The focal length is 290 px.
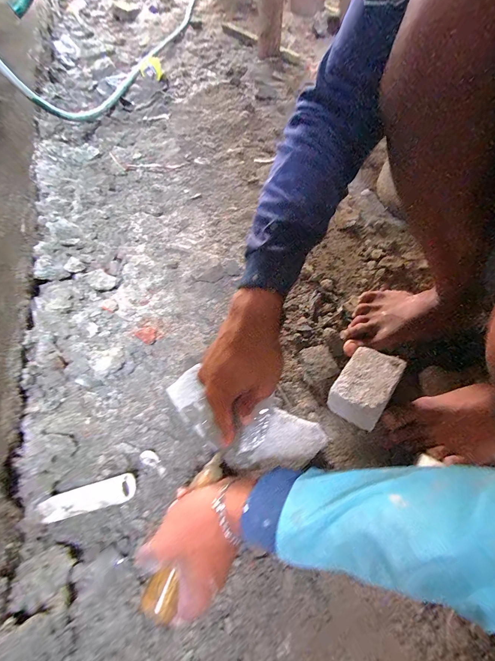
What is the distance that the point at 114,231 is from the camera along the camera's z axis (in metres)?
0.671

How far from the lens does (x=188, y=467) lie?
44.6cm

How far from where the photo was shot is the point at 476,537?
178mm

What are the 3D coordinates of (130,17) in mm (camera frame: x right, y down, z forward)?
(-571, -1518, 1406)

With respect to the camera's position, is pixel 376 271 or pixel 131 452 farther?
pixel 376 271

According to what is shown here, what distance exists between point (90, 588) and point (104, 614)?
0.032 m

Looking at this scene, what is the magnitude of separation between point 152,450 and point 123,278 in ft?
1.121

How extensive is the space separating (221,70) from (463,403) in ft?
4.416

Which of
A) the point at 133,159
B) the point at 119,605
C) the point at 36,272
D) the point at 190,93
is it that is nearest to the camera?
the point at 119,605

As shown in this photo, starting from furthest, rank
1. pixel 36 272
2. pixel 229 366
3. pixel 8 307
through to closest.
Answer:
pixel 36 272 → pixel 8 307 → pixel 229 366

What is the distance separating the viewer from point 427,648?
0.331m

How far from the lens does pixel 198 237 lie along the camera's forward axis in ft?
2.123

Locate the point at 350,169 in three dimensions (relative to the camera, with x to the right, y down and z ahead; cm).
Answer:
(11.5, -18.1, 32.5)

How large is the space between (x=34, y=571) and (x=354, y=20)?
676 millimetres

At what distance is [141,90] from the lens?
3.191ft

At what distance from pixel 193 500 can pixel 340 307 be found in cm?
41.9

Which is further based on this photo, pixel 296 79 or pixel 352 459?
pixel 296 79

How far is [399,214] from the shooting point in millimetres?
667

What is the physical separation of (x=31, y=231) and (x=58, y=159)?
29.6cm

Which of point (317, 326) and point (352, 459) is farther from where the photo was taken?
point (317, 326)

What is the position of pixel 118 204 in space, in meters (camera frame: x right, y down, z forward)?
(-0.323, -0.315, 0.728)

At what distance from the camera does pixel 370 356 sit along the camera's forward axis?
44.5 cm

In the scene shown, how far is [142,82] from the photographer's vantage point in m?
0.991
